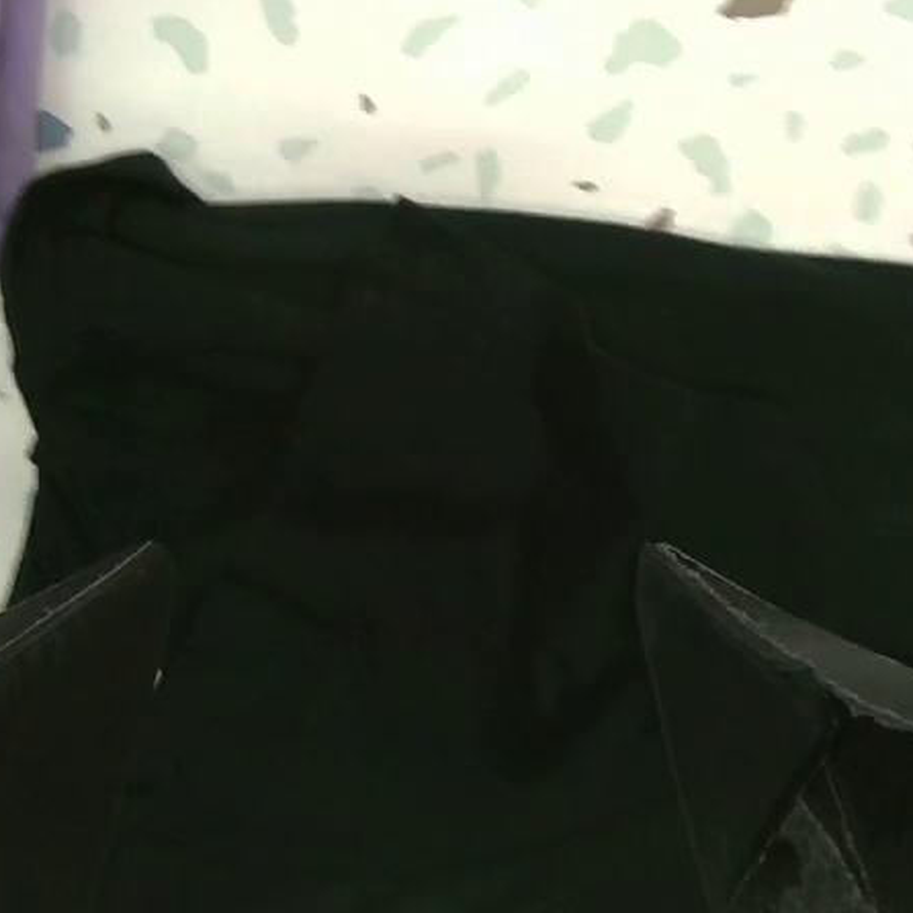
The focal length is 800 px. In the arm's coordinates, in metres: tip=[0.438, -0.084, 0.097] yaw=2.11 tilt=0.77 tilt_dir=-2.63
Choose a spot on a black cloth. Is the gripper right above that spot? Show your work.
Black cloth: at (402, 430)
Where the gripper would land: (404, 495)
Error right in the picture ≈ -0.001 m
Error up in the picture ≈ 0.018 m
Picture right, in the arm's axes = (cos(yaw), sin(yaw)) = (cos(2.11), sin(2.11)) = (-0.513, 0.858)
Picture up, in the arm's axes = (-sin(yaw), cos(yaw)) = (-0.858, -0.513)
Move = error right × picture right + error up × picture up = -0.001 × (-0.513, 0.858) + 0.018 × (-0.858, -0.513) = (-0.015, -0.010) m
Goal = tip + move = (0.438, -0.084) + (-0.015, -0.010) = (0.423, -0.094) m
Length of the move = √((-0.015)² + (-0.010)²) = 0.018 m
Lined up (within 0.02 m)? 0.018 < 0.02, so yes
